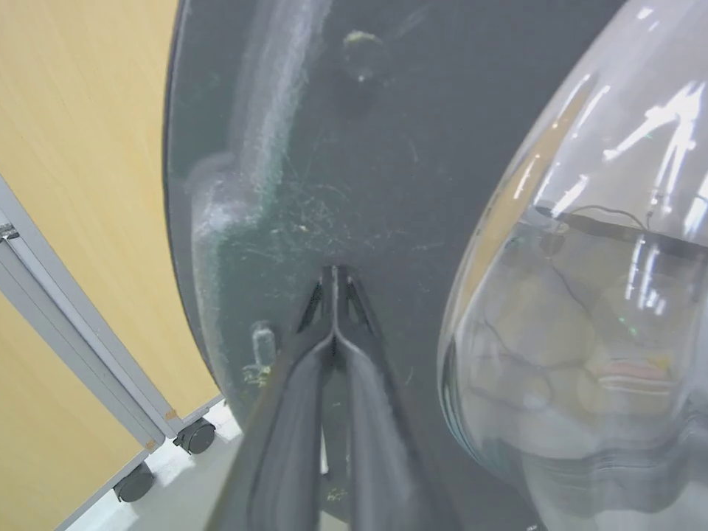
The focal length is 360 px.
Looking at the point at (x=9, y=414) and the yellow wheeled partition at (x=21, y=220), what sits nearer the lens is the yellow wheeled partition at (x=21, y=220).
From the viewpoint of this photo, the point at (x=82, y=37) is 14 inches away.
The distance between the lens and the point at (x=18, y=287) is 16 inches.
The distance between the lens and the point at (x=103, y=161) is 16 inches.
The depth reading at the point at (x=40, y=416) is 19 inches.
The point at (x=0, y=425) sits 18 inches from the camera.
